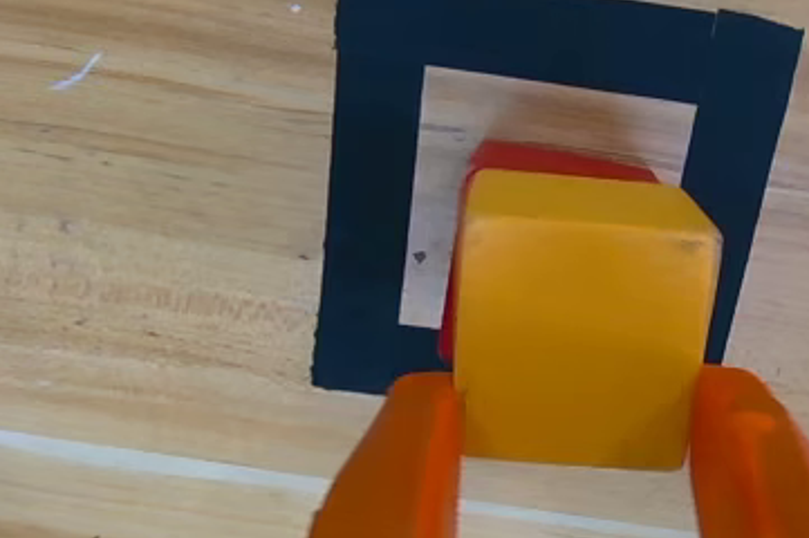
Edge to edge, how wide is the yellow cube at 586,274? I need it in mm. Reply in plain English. A gripper closing on the yellow cube at 586,274 needs an opening of about 40 millimeters.
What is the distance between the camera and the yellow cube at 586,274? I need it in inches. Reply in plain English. Seen from the camera, the yellow cube at 586,274 lies at a depth of 5.4 inches.
